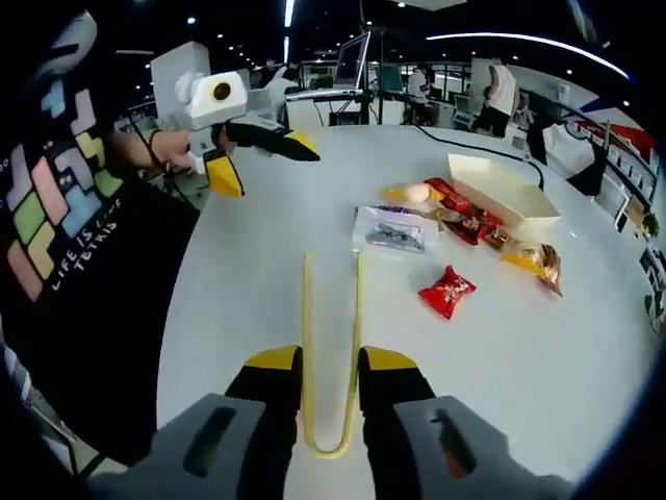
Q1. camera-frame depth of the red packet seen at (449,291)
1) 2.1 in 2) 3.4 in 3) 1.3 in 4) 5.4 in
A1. 4) 5.4 in

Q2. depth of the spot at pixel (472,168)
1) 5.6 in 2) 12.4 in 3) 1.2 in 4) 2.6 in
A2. 2) 12.4 in

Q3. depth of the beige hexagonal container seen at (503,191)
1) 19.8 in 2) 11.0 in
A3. 2) 11.0 in

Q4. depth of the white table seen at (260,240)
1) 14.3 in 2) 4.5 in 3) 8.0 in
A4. 3) 8.0 in

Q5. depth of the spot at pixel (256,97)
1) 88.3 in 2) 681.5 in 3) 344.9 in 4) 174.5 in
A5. 1) 88.3 in

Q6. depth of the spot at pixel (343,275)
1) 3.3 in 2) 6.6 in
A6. 2) 6.6 in

